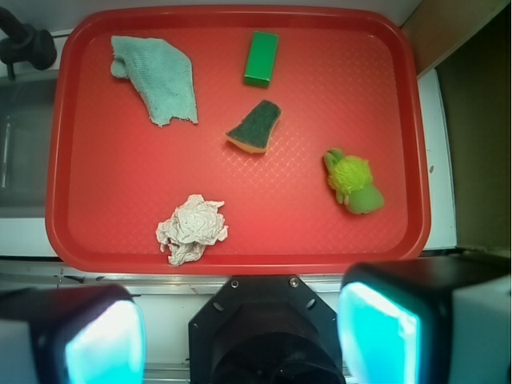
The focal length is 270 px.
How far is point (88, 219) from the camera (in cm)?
28.4
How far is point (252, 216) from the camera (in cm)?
28.6
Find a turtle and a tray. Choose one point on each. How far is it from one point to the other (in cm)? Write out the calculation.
Turtle: at (353, 182), depth: about 26.1 cm
Tray: at (121, 239), depth: about 28.2 cm
Difference across the image: about 24.9 cm
Depth difference = 28.2 - 26.1 = 2.1 cm
Total distance = sqrt(difference across the image^2 + depth difference^2) = sqrt(24.9^2 + 2.1^2) = 25.0 cm
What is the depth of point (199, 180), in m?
0.288
